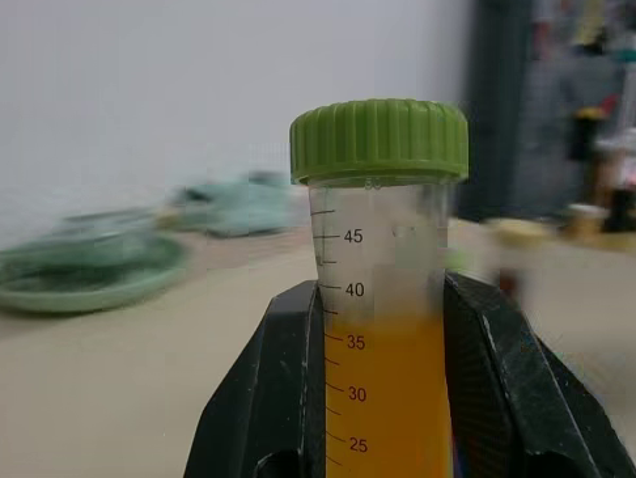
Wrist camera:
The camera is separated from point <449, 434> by 4 in.
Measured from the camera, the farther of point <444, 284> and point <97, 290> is point <97, 290>.
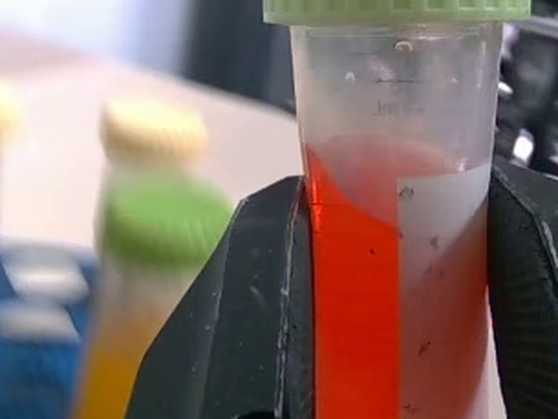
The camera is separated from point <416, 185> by 3 in.
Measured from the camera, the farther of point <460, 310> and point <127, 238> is point <127, 238>.
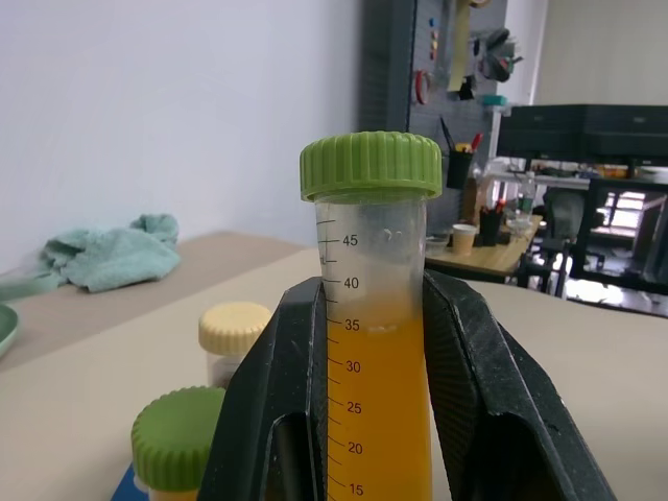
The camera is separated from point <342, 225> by 4 in.
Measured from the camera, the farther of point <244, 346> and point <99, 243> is point <99, 243>.
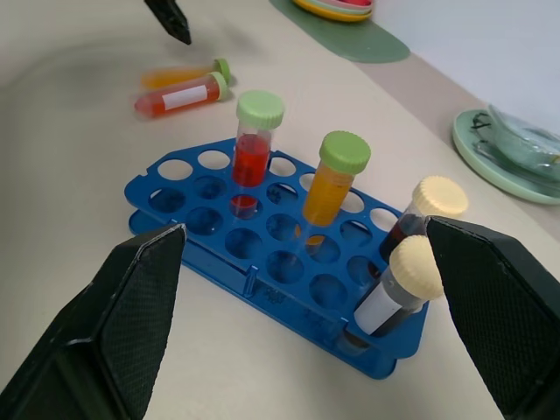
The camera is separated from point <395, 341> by 9 in.
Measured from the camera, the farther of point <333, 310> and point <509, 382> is point <333, 310>.
